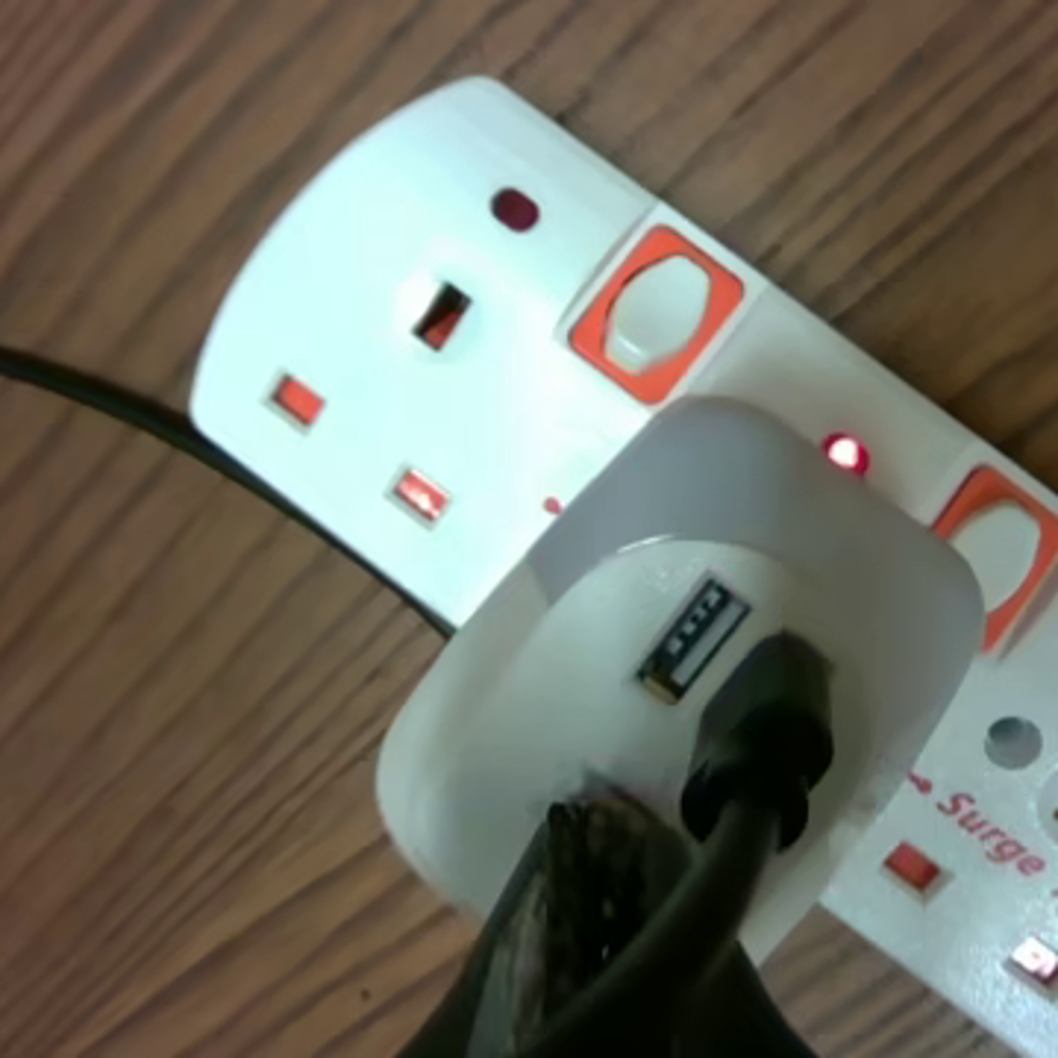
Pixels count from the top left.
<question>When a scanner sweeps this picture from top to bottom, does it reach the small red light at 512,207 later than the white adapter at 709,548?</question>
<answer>no</answer>
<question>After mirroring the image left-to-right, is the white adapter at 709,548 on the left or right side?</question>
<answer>left</answer>
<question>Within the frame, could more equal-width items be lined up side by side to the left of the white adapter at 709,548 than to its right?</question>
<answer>yes</answer>
